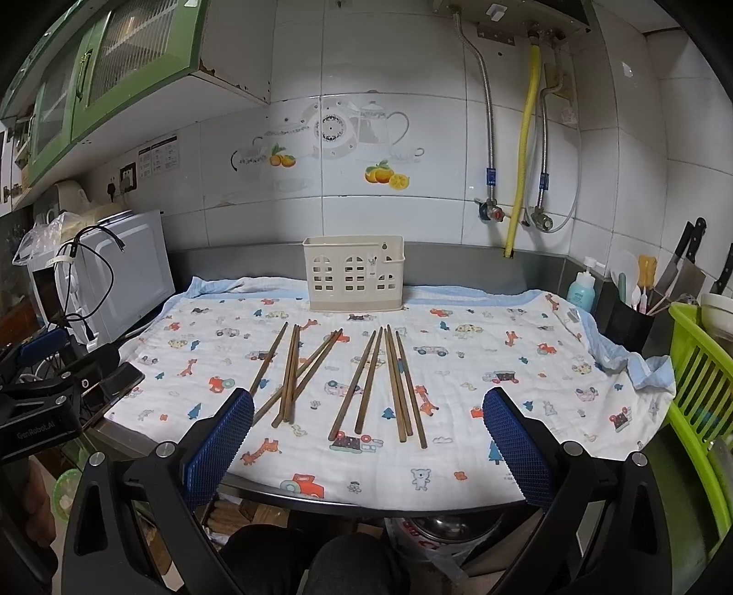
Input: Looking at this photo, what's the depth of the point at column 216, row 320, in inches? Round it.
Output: The depth is 21 inches.
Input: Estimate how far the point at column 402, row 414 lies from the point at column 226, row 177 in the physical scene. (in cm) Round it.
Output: roughly 67 centimetres
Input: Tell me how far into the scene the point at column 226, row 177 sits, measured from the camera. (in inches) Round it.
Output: It's 23 inches away.
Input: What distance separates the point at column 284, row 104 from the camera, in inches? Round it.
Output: Depth: 20 inches.
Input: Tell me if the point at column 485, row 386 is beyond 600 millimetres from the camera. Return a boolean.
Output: False
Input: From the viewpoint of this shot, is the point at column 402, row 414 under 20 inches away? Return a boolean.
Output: True
